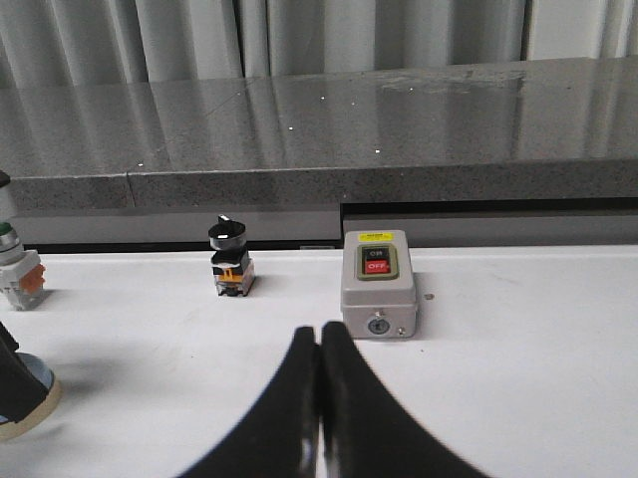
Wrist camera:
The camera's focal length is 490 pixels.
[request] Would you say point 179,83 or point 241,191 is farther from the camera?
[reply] point 179,83
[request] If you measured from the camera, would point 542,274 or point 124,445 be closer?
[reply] point 124,445
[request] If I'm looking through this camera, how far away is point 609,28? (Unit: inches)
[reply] 37.4 in
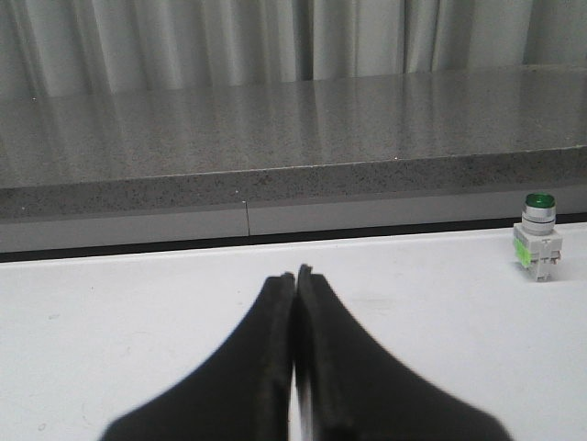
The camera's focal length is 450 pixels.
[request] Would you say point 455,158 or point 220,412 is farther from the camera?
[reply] point 455,158
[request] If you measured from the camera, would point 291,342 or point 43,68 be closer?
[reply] point 291,342
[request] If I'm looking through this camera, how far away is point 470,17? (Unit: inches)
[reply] 43.0 in
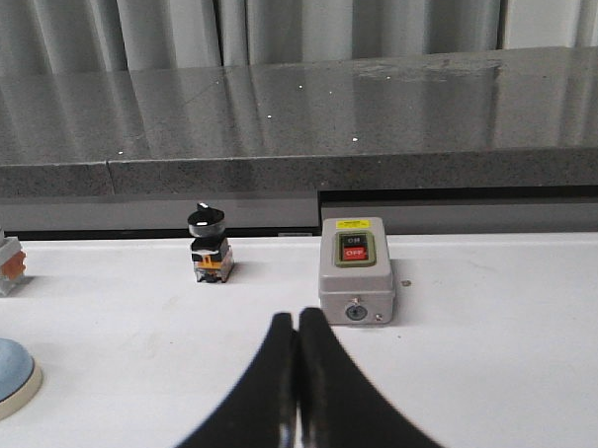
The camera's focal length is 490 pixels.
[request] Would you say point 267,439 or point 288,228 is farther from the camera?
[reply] point 288,228
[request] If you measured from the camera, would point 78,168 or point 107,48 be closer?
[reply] point 78,168
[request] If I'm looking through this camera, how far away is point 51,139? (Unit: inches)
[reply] 23.9 in
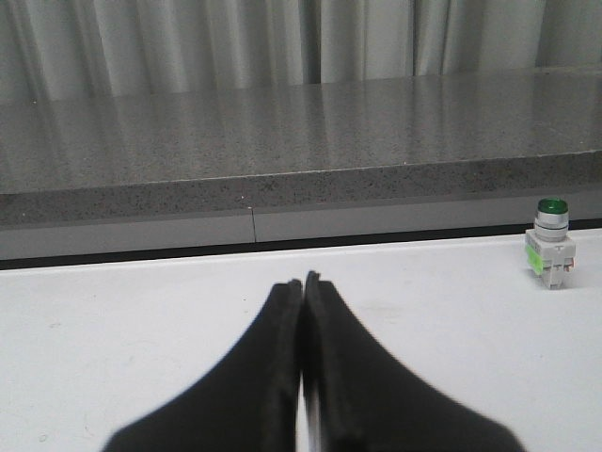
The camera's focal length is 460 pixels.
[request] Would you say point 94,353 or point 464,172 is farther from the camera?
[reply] point 464,172
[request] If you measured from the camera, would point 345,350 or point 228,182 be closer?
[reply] point 345,350
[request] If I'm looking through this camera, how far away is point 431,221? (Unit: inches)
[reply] 21.2 in
